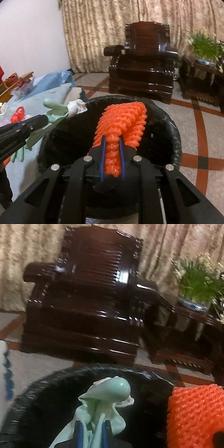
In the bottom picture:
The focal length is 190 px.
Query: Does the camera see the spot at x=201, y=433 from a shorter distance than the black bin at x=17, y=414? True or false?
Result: true
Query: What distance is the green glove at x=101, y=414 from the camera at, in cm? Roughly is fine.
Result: 12 centimeters.
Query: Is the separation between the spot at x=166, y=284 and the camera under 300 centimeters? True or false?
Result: true
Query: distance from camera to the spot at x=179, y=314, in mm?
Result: Around 1353 millimeters.
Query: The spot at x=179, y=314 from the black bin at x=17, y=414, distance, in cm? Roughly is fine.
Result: ~133 centimeters
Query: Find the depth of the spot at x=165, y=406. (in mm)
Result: Depth: 327 millimeters.
